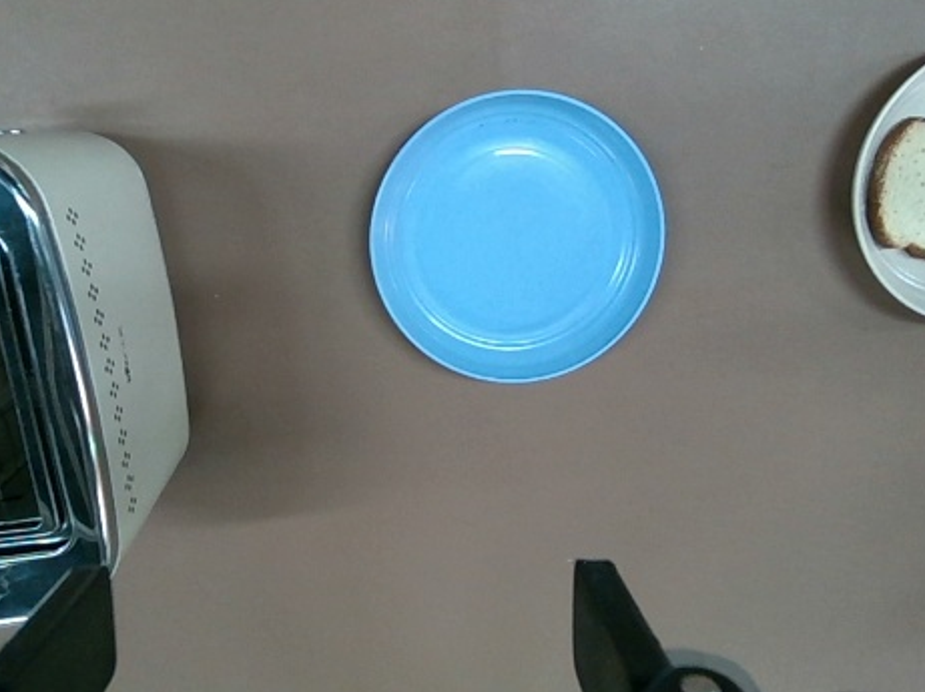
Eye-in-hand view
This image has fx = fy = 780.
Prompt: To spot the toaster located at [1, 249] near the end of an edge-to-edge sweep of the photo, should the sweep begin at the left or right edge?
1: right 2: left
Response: 1

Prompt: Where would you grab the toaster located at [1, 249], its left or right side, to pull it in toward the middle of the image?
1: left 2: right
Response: 2

